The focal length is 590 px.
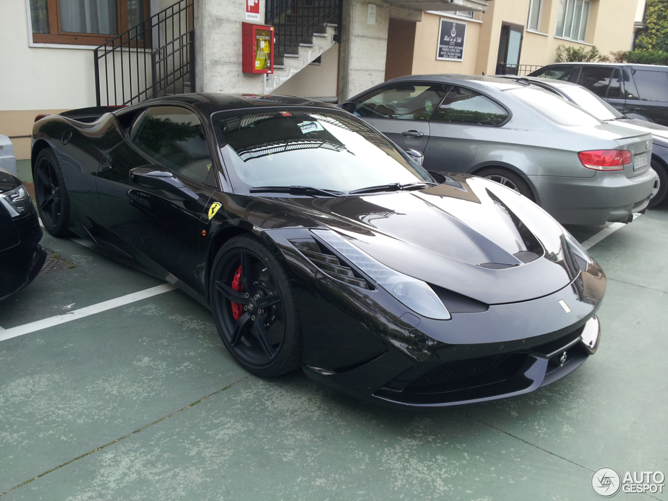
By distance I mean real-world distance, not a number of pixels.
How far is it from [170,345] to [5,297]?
988 mm

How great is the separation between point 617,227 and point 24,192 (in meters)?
5.73

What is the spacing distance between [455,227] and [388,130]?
3455 millimetres

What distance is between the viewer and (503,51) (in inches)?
719

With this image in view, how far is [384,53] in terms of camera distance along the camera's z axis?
40.6ft

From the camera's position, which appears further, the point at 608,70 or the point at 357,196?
the point at 608,70

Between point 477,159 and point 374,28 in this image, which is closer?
point 477,159

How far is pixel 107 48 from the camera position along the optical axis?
8727 millimetres

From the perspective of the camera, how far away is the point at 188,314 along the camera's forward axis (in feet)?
12.3

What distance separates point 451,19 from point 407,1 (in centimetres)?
398

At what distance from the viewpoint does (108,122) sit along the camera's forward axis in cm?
431

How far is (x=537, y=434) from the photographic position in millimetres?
2648

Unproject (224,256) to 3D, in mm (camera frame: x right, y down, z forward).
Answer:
(-573, 33, 3086)

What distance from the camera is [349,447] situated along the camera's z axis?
8.23ft

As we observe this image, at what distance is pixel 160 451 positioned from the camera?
2426 millimetres

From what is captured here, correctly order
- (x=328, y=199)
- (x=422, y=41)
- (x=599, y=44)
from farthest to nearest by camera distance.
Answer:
(x=599, y=44) > (x=422, y=41) > (x=328, y=199)

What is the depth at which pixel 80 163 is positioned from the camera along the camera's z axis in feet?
14.3

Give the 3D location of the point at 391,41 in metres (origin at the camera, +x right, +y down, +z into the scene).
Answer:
(1.44, -5.25, 14.88)

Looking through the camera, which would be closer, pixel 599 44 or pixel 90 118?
pixel 90 118

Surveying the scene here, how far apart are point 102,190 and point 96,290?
0.69 meters

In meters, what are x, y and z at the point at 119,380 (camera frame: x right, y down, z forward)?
(-1.07, 0.65, 2.94)

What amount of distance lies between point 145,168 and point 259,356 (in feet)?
4.47

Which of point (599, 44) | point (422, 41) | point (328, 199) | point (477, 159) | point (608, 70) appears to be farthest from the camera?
point (599, 44)
